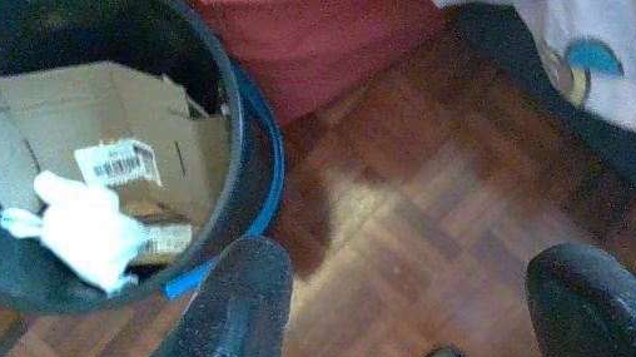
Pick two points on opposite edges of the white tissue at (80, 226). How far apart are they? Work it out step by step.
Physical size ~ 8.4 cm
Edges: (60, 259), (105, 188)
Size in pixels = sqrt((105 - 60)**2 + (259 - 188)**2) = 84 px
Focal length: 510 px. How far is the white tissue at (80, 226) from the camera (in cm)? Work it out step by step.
Depth = focal length * physical size / size in pixels = 510 * 8.4 / 84 = 51.0 cm
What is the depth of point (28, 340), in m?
0.712
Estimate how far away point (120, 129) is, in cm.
55.9
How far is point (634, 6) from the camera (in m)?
0.347
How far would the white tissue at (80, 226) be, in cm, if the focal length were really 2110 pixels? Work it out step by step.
Depth = focal length * physical size / size in pixels = 2110 * 8.4 / 84 = 211.0 cm
